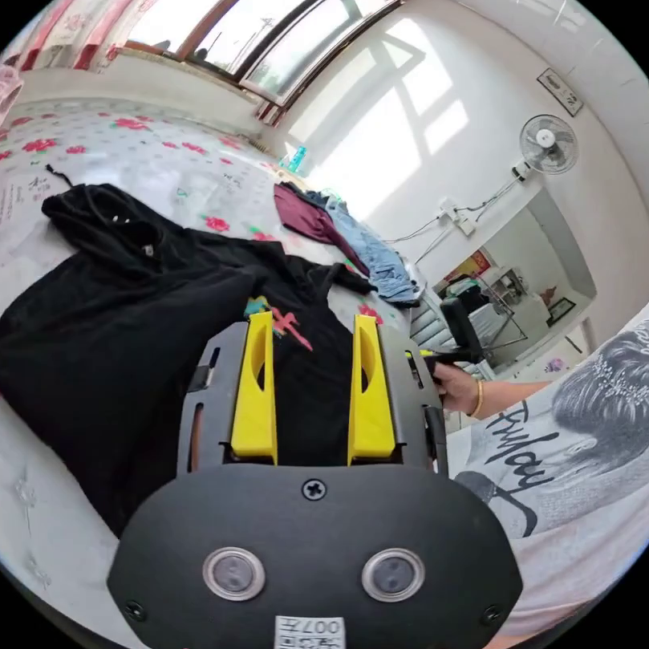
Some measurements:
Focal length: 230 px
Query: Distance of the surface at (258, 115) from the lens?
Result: The estimated depth of the surface at (258, 115) from the camera is 53.0 in.
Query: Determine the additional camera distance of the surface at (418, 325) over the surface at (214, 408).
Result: Subtracting the depth of the surface at (214, 408) from that of the surface at (418, 325) gives 67.5 in.
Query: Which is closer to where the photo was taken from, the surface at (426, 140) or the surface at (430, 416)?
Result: Comparing the surface at (426, 140) with the surface at (430, 416), the nearer to the camera is the surface at (430, 416).
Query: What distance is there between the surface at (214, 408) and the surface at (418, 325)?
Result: Measured in 3D, the distance from the surface at (214, 408) to the surface at (418, 325) is 74.8 in.
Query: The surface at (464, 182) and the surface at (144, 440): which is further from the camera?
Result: In this photo, of the surface at (464, 182) and the surface at (144, 440), the more distant one is the surface at (464, 182).
